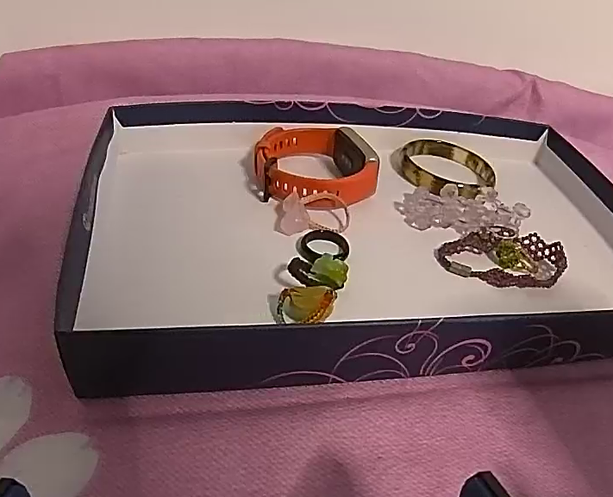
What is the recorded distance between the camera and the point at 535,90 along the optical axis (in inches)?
16.42

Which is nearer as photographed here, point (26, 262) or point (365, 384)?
point (365, 384)

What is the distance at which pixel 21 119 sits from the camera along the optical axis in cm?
30.4

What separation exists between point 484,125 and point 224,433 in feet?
0.905

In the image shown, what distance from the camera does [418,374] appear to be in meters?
0.186

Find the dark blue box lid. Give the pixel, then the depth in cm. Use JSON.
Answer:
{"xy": [412, 357], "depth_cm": 18.0}

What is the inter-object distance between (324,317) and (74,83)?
273 mm

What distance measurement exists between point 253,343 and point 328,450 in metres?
0.042

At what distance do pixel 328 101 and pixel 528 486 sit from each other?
0.804 ft

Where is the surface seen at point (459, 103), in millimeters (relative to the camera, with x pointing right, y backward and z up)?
(124, -407, 119)

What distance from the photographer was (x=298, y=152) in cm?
31.0

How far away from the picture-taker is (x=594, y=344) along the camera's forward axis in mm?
199

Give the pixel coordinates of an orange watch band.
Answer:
(316,171)

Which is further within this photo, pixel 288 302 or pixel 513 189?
pixel 513 189

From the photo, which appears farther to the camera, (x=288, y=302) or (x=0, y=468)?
(x=288, y=302)

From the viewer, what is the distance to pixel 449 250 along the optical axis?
0.821ft

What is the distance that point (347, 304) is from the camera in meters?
0.215

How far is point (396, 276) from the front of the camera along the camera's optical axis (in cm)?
23.4

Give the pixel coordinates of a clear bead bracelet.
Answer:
[464, 206]

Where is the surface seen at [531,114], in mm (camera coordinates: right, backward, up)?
(196, -423, 121)

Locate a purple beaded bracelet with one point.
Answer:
(501, 260)
